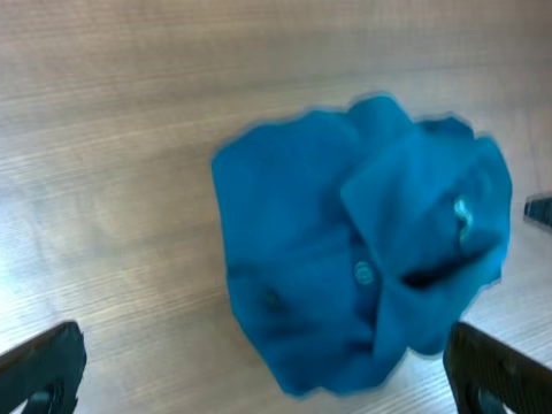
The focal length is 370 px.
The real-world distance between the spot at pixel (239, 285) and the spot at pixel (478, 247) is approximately 20.6cm.
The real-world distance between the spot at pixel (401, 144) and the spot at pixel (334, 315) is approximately 13.3cm.
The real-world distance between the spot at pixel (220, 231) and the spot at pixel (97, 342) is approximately 11.5cm.
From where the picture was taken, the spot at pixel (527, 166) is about 40.6cm away.
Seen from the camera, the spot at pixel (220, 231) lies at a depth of 28.9cm.
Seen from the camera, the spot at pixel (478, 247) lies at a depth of 31.8cm.
